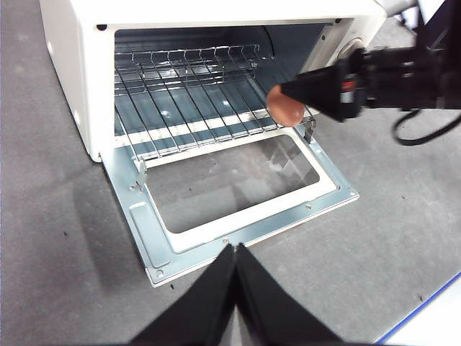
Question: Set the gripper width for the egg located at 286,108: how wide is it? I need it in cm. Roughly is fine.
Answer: 3 centimeters

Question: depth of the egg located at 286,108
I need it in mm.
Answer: 409 millimeters

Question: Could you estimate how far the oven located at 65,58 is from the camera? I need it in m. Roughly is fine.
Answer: 0.33 meters

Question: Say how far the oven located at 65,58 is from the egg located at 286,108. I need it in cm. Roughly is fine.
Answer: 25 centimeters

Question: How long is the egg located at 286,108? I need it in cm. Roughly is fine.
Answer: 6 centimeters

